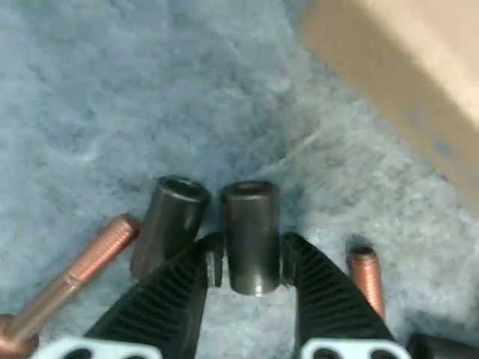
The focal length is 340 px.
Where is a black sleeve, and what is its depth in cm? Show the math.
Location: (249, 221)
Opposite edges: (249, 181), (252, 294)
Apparent span = sqrt((252 - 249)^2 + (294 - 181)^2) = 113 px
Physical span ≈ 3.8 cm
Depth = focal length * physical span / apparent span = 340 * 3.8 / 113 = 11.4 cm
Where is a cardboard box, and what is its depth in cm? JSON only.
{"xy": [389, 82], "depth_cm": 7.5}
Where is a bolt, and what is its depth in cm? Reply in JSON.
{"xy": [75, 273], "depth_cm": 11.9}
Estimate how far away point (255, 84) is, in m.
0.110
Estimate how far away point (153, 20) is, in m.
0.106
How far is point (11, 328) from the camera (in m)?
0.124
